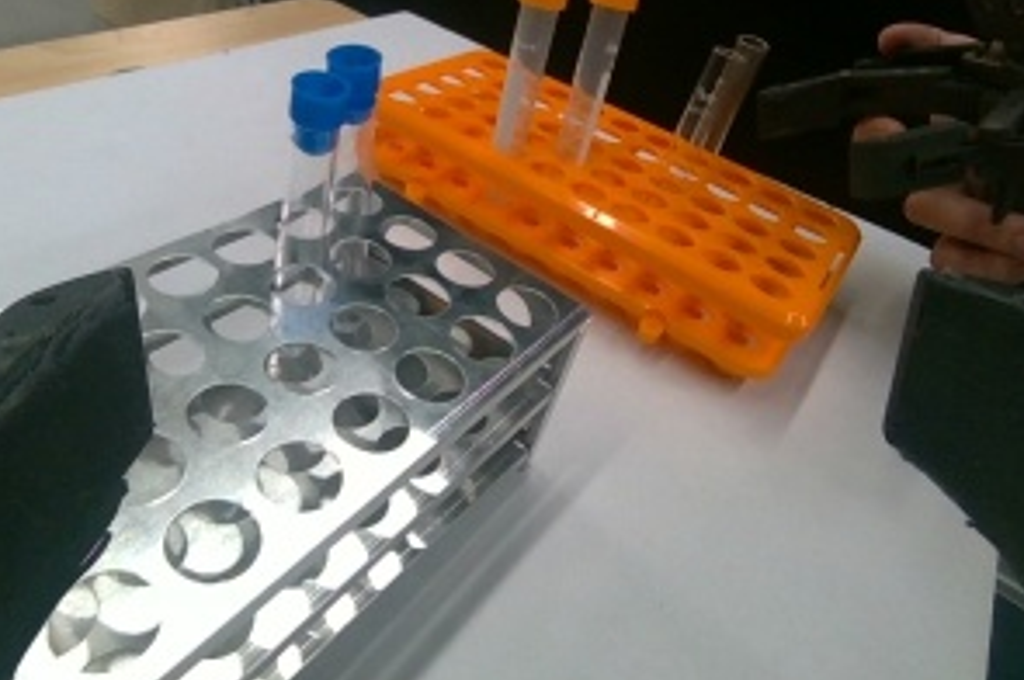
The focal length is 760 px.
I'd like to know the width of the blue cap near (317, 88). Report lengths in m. 0.015 metres
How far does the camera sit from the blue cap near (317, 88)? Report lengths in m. 0.209 metres
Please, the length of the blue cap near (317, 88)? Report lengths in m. 0.022 metres
